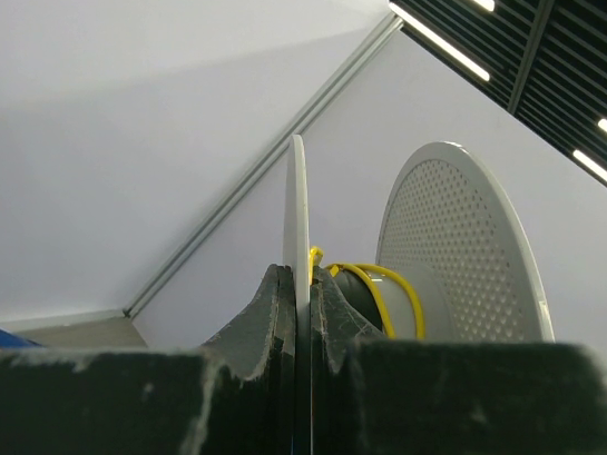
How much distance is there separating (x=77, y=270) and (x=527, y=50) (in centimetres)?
296.0

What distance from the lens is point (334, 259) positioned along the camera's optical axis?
0.963m

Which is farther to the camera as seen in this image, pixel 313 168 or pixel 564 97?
pixel 564 97

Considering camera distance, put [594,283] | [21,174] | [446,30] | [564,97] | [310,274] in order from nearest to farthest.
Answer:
[310,274] → [21,174] → [594,283] → [564,97] → [446,30]

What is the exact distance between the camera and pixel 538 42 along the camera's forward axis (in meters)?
2.640

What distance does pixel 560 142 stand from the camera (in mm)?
3405

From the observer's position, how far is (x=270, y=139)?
1.002 meters

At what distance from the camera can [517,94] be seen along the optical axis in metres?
3.241

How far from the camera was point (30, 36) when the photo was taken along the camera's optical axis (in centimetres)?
48.2

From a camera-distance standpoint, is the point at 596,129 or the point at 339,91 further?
the point at 596,129

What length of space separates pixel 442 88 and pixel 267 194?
17.78 inches

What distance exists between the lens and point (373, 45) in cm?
95.3

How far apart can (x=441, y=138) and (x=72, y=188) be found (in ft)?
2.310

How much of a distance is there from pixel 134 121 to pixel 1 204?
21.8 centimetres

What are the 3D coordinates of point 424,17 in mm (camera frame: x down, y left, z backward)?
(-1642, -947, -3351)

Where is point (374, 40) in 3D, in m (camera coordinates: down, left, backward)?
(-0.413, -0.157, -0.953)

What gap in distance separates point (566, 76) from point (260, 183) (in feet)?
8.598

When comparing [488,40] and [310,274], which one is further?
[488,40]

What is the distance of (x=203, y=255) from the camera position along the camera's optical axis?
106.6 cm

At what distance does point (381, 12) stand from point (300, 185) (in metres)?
0.955

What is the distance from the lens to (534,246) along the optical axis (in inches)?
33.07

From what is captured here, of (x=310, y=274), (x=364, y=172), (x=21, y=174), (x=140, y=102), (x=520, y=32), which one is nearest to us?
(x=310, y=274)

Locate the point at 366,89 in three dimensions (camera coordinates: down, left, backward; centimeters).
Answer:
(-31.0, -14.2, -97.3)
